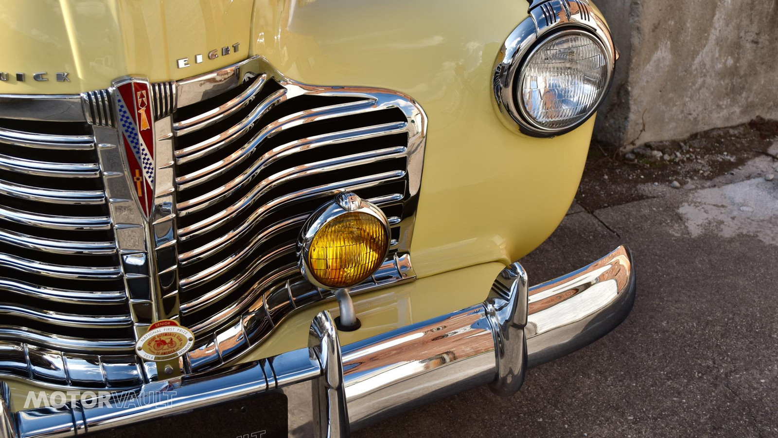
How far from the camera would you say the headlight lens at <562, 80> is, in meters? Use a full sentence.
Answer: The distance between the camera and the headlight lens at <562, 80> comes out to 1.67 metres.
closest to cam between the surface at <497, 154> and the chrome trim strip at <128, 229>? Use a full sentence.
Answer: The surface at <497, 154> and the chrome trim strip at <128, 229> differ in depth, and the closer of them is the chrome trim strip at <128, 229>.
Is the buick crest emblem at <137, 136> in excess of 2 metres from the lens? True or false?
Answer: False
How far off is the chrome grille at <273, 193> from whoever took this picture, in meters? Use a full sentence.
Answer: From where the picture was taken, the chrome grille at <273, 193> is about 1.61 metres away.
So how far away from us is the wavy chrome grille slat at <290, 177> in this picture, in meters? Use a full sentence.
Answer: The scene depth at the wavy chrome grille slat at <290, 177> is 1.59 metres.
